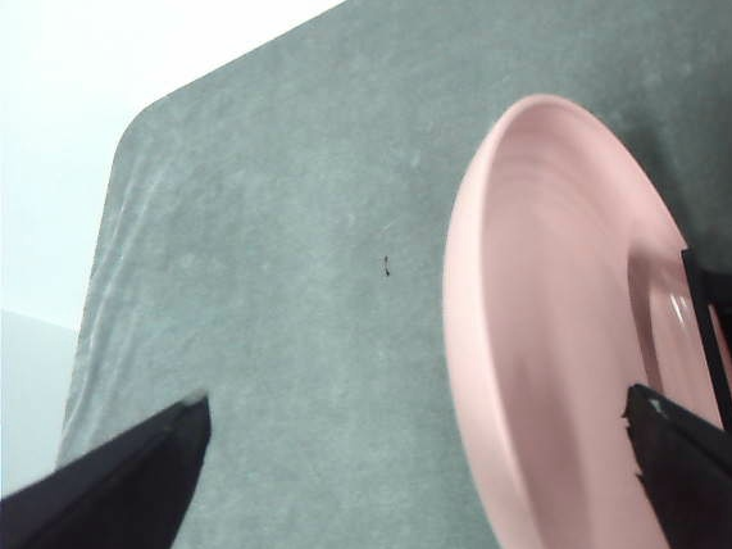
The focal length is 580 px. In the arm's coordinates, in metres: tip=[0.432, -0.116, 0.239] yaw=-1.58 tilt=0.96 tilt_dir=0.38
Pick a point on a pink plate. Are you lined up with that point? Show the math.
Pink plate: pixel (568, 304)
Where the gripper would land if it went straight down: (458, 422)
Error right in the image ≈ 0.013 m
Error up in the image ≈ 0.055 m
Image right, in the arm's axes = (cos(yaw), sin(yaw)) = (cos(-1.58), sin(-1.58)) = (-0.009, -1.000)
Image up, in the arm's axes = (-sin(yaw), cos(yaw)) = (1.000, -0.009)
Move = error right · image right + error up · image up = 0.013 · (-0.009, -1.000) + 0.055 · (1.000, -0.009) = (0.055, -0.013) m
Goal = tip + move = (0.432, -0.116) + (0.055, -0.013) = (0.487, -0.129) m
Length of the move = √(0.055² + (-0.013)²) = 0.057 m
Lined up (within 0.02 m)? 0.057 ≥ 0.02, so no
